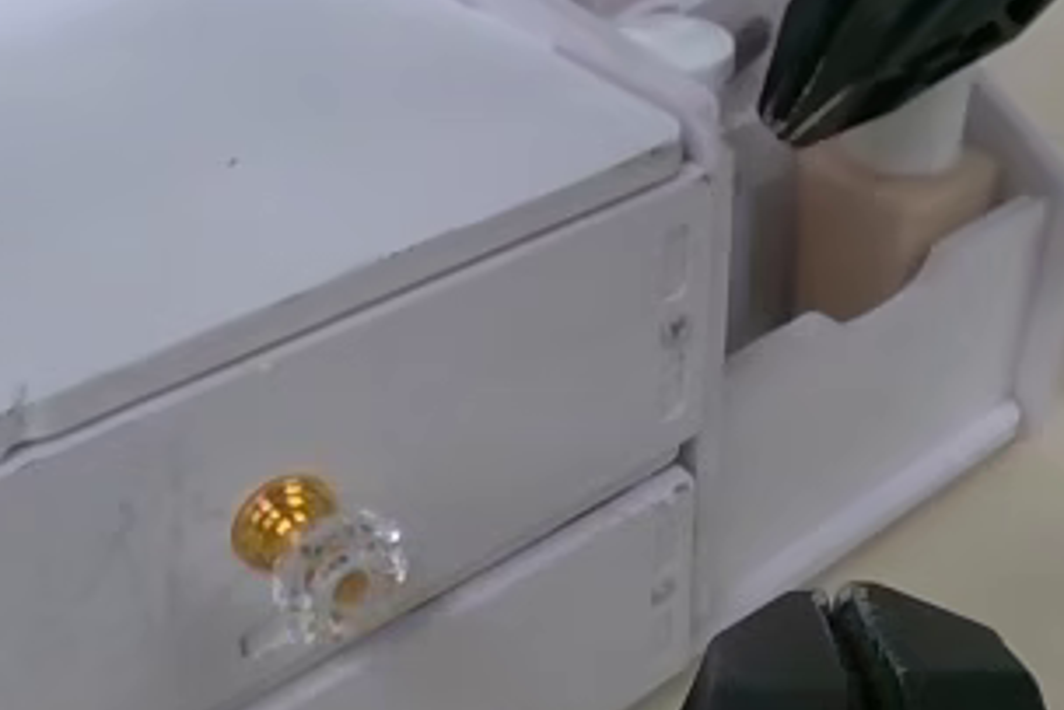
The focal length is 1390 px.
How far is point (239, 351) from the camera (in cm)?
16.9
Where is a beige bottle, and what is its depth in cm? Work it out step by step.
Pixel: (897, 183)
Edges: (794, 252), (985, 157)
Span in the image = sqrt((985 - 794)**2 + (252 - 157)**2) = 213 px
True span ~ 4.5 cm
Distance from the camera = focal length * true span / span in the image = 1390 * 4.5 / 213 = 29.4 cm
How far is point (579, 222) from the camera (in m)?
0.189
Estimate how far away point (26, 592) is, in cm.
15.3
